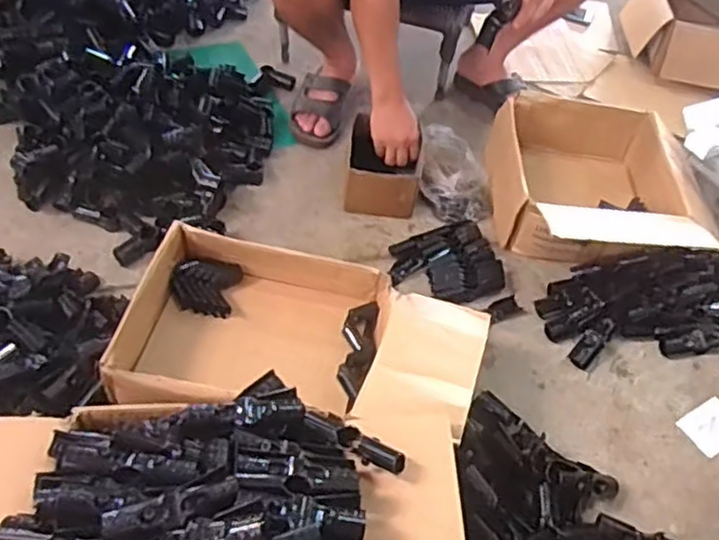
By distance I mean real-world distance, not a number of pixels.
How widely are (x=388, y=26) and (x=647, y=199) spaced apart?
58.7 centimetres

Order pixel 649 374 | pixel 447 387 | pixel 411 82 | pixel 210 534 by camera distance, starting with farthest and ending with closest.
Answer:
pixel 411 82 > pixel 649 374 > pixel 447 387 > pixel 210 534

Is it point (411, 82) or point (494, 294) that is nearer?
point (494, 294)

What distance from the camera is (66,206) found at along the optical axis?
1.137 m

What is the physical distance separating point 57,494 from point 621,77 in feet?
5.017

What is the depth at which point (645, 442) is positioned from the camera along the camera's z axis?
1.007 m

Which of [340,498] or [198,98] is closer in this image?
[340,498]

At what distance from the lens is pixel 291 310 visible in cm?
103.5

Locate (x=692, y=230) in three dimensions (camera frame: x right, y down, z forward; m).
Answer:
(0.529, -0.063, 1.078)

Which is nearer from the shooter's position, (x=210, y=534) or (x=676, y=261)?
(x=210, y=534)

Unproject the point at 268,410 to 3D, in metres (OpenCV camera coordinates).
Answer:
(-0.106, 0.162, 0.794)

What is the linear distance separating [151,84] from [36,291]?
0.450m

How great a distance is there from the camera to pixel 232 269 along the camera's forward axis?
1.067 metres

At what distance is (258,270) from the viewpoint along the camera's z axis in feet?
3.446

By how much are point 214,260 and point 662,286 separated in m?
0.726

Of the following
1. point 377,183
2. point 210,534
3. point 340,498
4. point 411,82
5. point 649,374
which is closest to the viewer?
point 210,534

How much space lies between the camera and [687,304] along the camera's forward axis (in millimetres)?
1120

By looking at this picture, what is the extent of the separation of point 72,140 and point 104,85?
5.12 inches

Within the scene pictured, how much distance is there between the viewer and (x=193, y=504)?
66.2 cm

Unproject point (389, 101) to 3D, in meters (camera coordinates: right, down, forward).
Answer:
(0.055, -0.308, 1.249)

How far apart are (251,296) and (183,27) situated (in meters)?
0.831

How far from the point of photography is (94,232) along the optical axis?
45.17 inches

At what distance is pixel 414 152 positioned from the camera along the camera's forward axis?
51.24 inches
